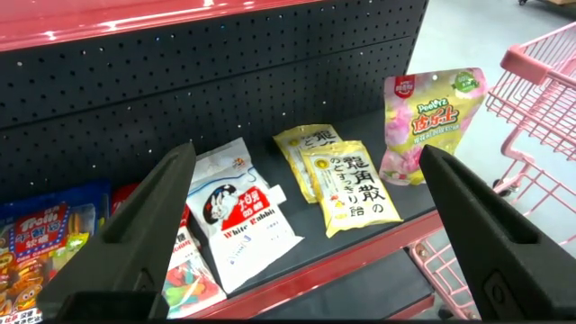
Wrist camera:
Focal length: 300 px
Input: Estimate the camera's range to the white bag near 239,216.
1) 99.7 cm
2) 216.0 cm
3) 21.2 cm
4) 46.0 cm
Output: 4
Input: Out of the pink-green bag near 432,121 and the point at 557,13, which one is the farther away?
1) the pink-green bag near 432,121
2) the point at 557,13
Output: 2
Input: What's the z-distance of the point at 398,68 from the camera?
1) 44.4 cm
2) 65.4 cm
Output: 2
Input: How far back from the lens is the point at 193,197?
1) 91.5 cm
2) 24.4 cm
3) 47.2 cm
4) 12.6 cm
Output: 3
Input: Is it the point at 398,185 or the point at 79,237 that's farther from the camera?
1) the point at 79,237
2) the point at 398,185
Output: 2
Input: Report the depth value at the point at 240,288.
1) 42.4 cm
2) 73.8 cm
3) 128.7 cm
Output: 1
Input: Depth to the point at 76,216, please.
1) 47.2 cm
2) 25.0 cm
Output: 1
